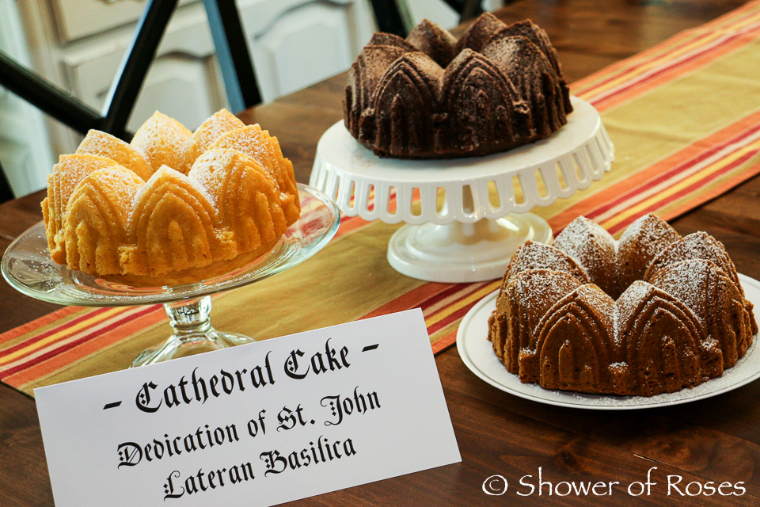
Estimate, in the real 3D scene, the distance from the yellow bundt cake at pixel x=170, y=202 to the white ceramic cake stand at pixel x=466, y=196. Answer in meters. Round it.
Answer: 0.41
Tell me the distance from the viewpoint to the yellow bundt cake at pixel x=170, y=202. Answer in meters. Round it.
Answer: 1.08
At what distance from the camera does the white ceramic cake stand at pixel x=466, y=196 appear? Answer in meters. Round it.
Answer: 1.38
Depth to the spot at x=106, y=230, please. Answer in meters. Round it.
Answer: 1.08
